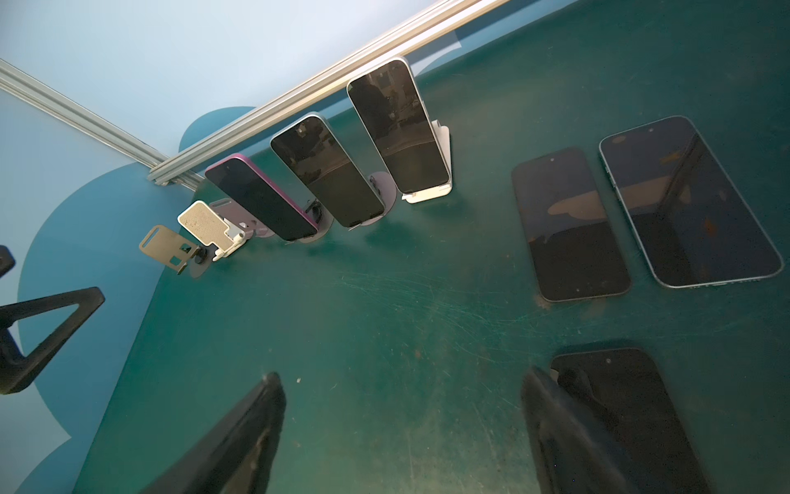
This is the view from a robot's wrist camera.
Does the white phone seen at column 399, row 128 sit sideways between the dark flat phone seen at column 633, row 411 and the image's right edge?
no
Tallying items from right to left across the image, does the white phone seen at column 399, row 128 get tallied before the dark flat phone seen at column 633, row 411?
no
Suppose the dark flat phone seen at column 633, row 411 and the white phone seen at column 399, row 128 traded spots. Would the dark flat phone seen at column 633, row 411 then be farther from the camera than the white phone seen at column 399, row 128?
yes
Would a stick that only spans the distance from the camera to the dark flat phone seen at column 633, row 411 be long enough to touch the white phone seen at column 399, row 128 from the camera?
no
